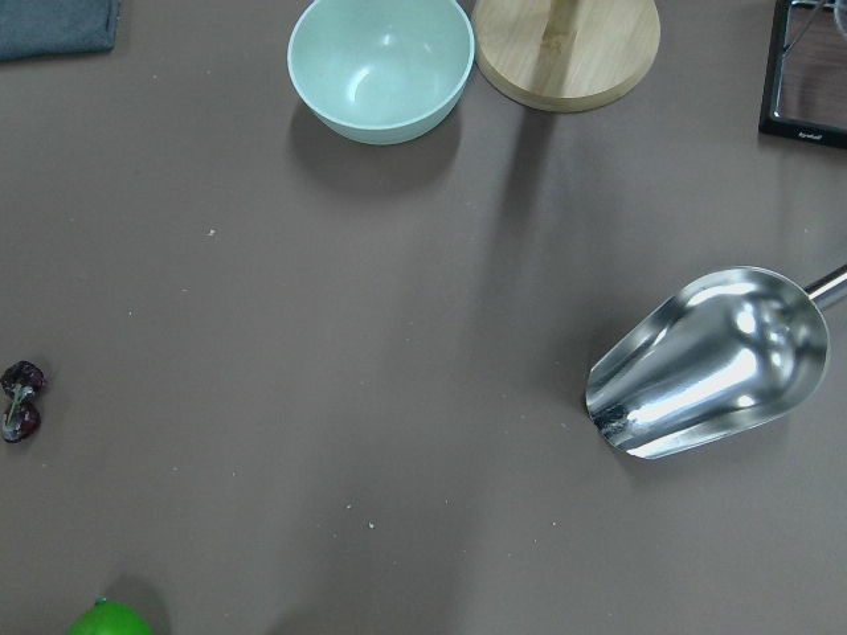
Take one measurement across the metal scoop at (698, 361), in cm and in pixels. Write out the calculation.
Physical size ≈ 15.1 cm
Edge pixels: (585, 402), (823, 318)
Size in pixels = √((823 - 585)² + (402 - 318)²) = 252 px
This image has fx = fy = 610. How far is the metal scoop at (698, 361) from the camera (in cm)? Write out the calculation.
Depth = focal length · physical size / size in pixels = 610 · 15.1 / 252 = 36.6 cm
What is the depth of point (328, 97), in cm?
47.8
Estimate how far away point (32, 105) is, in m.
0.515
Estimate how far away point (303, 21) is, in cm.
45.7
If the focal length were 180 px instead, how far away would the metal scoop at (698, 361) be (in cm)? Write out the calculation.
Depth = focal length · physical size / size in pixels = 180 · 15.1 / 252 = 10.8 cm
